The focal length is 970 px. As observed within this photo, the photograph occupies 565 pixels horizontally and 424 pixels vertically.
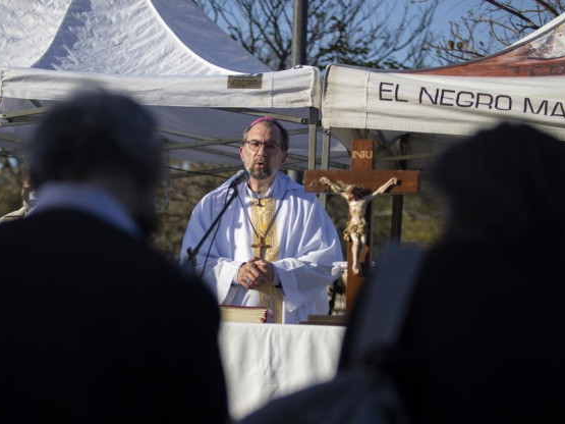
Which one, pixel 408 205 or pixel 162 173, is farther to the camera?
pixel 408 205

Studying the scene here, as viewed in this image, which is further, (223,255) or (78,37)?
(78,37)

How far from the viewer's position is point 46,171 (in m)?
1.80

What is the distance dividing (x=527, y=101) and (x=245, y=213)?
5.37 feet

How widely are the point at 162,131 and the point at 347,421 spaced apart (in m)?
7.39

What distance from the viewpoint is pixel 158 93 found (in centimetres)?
619

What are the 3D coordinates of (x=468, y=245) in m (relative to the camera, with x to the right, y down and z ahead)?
(0.32, 0.06, 1.68)

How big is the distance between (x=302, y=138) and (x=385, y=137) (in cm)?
93

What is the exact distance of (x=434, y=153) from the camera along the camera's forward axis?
8.37 metres

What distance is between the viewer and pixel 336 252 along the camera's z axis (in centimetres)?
522

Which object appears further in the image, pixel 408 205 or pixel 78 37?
pixel 408 205

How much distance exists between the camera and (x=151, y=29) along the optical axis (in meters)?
8.42

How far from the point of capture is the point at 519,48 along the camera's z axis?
18.9ft

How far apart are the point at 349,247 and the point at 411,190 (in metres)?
0.39

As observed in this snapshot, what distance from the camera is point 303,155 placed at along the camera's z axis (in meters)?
9.68

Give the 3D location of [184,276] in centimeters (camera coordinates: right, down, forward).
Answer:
(-17, 11, 170)

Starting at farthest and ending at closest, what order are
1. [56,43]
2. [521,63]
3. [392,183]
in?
[56,43], [521,63], [392,183]

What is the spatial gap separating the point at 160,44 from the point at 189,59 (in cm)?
48

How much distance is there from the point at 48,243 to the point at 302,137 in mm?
7578

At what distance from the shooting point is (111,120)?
1.79m

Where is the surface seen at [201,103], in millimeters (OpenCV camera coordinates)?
(-515, -685, 6088)

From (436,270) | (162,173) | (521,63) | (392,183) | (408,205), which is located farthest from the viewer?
(408,205)

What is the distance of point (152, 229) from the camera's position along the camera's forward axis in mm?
2039
